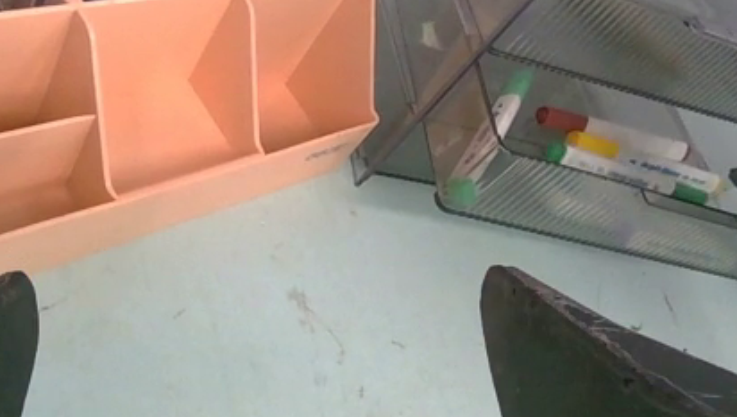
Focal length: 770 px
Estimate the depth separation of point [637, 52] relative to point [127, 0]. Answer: ~10.4 centimetres.
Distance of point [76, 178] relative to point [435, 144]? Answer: ~17.2 centimetres.
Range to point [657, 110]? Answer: ~47.7 centimetres.
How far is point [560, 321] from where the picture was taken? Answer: ~11.7 centimetres.
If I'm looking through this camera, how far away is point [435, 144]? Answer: ~38.2 centimetres.
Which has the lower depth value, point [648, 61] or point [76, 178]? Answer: Point [76, 178].
